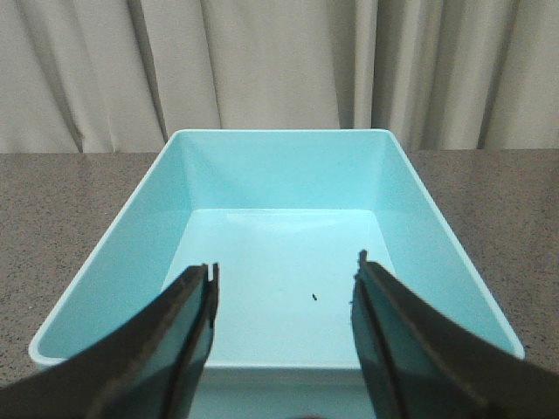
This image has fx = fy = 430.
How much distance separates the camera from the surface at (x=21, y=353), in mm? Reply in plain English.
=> Estimated at 336 mm.
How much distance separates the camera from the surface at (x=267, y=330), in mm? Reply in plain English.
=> Estimated at 349 mm.
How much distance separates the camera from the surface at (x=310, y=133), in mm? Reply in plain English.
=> Estimated at 471 mm.
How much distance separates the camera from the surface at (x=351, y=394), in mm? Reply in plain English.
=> Estimated at 210 mm.
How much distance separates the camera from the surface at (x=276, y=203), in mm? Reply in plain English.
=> Estimated at 512 mm.
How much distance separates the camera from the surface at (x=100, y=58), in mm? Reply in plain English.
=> Estimated at 605 mm.
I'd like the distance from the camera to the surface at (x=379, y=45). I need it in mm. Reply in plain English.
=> It's 639 mm away.
